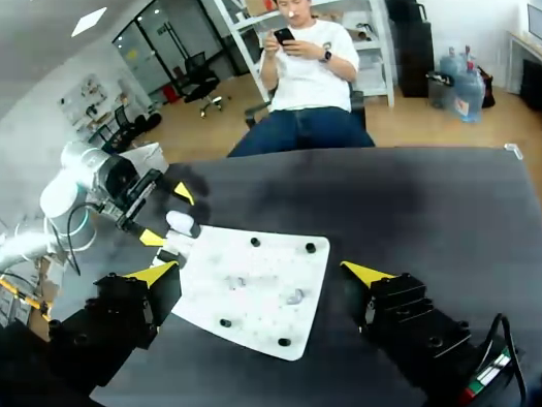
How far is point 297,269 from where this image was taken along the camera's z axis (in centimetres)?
26.5

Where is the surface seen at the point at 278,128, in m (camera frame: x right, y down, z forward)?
(0.032, -0.323, 0.908)

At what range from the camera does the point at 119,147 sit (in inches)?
108.34

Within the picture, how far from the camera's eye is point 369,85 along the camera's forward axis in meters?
1.65

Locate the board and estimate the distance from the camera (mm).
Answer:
[258,306], 251 mm

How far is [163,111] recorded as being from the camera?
4233mm

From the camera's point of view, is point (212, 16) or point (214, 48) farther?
point (214, 48)

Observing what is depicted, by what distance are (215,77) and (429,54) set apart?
101.79 inches

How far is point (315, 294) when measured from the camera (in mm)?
236

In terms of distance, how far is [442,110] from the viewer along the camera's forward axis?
128.3 centimetres

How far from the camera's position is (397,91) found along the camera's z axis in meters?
1.64

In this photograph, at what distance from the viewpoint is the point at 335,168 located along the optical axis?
35.1cm

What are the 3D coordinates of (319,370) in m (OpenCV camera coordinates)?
(0.053, 0.182, 0.182)

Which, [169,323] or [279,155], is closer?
[169,323]

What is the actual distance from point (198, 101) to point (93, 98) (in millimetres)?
2427

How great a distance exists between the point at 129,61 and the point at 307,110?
16.895 feet

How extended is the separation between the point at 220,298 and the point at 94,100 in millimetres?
5005

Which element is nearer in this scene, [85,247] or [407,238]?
[407,238]
